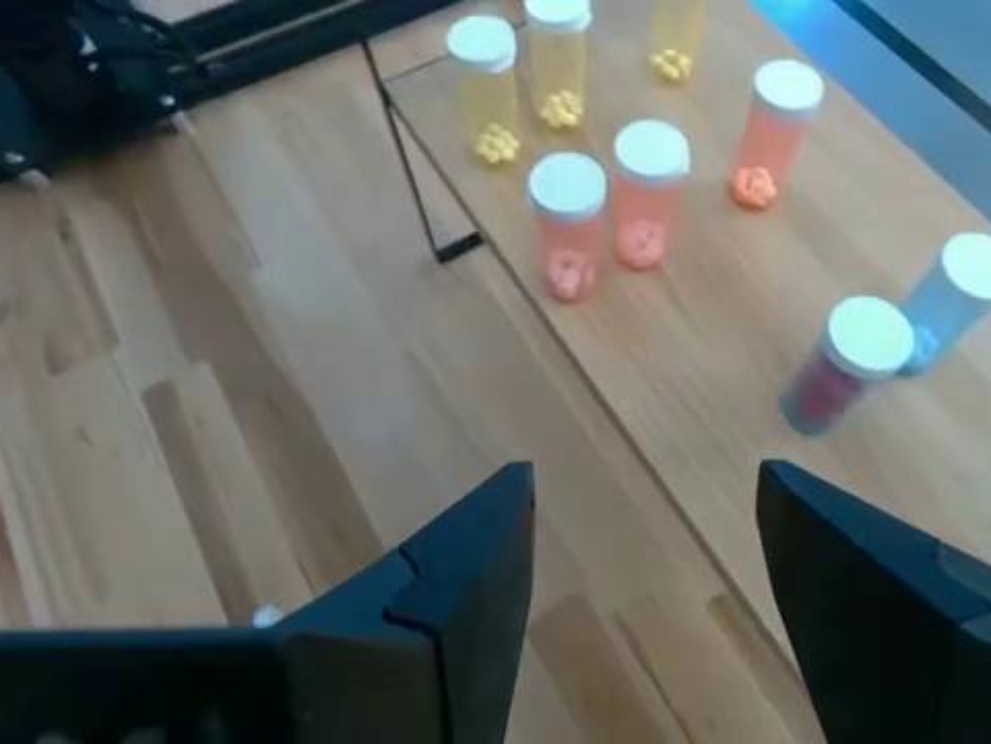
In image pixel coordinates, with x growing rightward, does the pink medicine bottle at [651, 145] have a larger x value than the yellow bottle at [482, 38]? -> Yes.
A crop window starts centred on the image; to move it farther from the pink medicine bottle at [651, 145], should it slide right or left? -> Left.
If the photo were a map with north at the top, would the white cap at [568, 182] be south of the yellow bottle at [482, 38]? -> Yes.
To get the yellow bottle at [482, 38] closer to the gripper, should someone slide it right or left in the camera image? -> Right.
